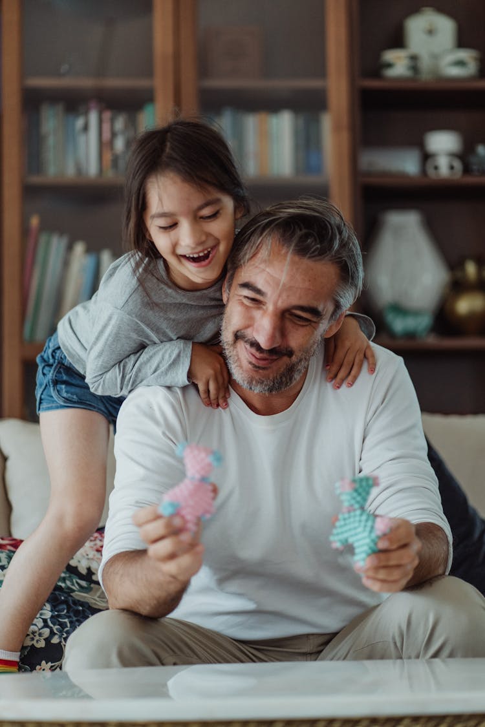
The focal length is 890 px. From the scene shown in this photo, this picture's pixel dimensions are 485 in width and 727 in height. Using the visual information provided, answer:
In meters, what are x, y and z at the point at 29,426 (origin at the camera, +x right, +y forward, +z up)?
(-0.57, 2.36, -0.17)

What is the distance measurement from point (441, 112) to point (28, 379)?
173 cm

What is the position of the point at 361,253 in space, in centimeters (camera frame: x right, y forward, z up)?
(21, 158, 20)

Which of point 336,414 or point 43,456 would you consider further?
point 43,456

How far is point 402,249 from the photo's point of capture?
2998 mm

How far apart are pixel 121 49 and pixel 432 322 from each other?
135cm

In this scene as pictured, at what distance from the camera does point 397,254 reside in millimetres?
2988

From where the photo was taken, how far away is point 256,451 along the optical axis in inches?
56.6

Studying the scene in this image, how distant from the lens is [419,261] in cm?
298

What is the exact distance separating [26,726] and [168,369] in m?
0.67

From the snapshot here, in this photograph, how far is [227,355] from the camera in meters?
1.46

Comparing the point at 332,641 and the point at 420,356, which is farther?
the point at 420,356

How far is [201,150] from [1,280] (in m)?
1.58

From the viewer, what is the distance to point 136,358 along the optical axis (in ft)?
5.06

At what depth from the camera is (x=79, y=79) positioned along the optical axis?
2.85 meters

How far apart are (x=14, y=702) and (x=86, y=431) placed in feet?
2.59

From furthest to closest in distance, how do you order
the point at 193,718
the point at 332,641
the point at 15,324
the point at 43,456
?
the point at 15,324 → the point at 43,456 → the point at 332,641 → the point at 193,718

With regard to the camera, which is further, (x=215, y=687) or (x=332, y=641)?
(x=332, y=641)

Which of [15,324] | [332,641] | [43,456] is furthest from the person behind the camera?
[15,324]

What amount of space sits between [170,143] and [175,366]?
0.39 m

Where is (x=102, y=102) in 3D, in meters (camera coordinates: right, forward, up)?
(-0.45, 2.85, 0.84)

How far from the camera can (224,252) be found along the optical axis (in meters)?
1.52

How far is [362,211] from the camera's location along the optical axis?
305cm
